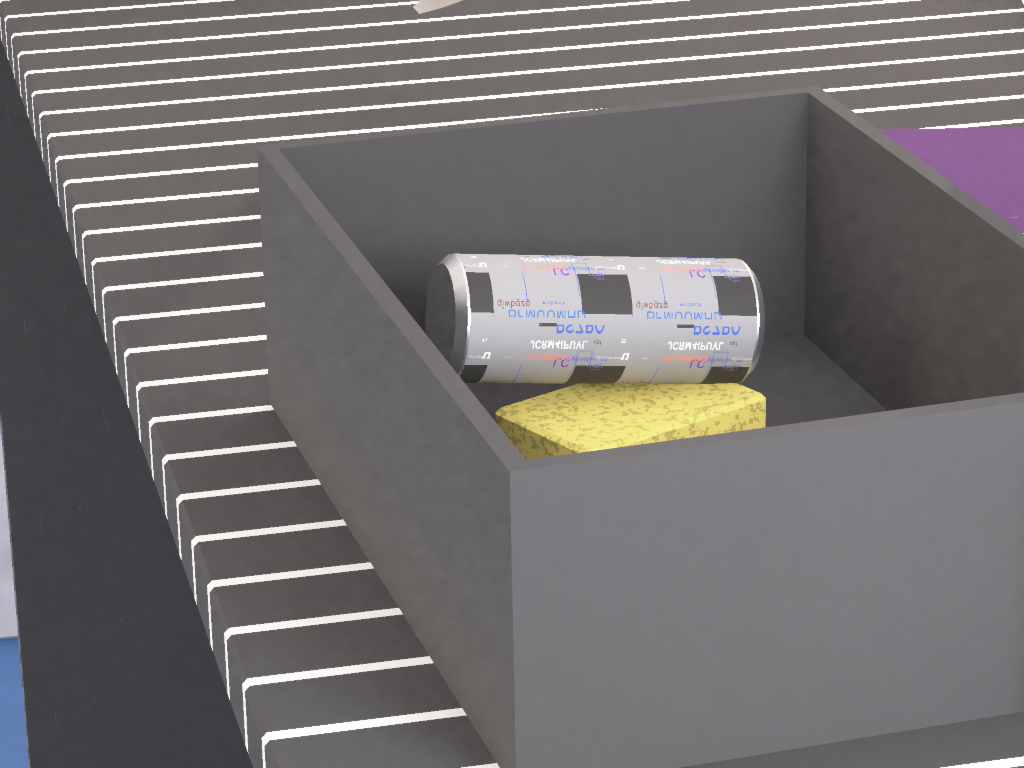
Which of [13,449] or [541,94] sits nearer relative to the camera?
[541,94]

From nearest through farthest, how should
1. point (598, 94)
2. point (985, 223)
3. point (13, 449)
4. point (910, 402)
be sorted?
point (985, 223), point (910, 402), point (598, 94), point (13, 449)

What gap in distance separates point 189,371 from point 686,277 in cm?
26.5

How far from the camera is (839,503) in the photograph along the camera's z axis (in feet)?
3.651

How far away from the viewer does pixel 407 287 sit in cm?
144.6

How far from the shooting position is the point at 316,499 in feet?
4.443

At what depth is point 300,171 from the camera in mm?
1412

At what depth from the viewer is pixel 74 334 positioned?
239.9 cm

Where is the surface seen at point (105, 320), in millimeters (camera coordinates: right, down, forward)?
(-199, -31, 1599)

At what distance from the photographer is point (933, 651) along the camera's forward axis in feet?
3.757

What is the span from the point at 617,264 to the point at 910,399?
0.485ft

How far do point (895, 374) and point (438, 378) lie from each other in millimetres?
323

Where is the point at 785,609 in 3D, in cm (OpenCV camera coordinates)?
(9.4, 7.8, 112.1)

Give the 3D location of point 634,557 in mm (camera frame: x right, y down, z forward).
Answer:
(41, 58, 1097)

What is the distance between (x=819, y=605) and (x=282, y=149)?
391 mm

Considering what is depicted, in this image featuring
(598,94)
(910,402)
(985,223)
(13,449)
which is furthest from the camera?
(13,449)

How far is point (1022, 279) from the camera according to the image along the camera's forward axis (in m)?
1.272

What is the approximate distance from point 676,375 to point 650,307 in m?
0.035

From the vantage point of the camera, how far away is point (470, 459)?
1.120m

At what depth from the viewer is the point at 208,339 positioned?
1531mm

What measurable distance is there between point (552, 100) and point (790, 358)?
43.9 cm

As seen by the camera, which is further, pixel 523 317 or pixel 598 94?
pixel 598 94

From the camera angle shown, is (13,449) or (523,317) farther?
(13,449)
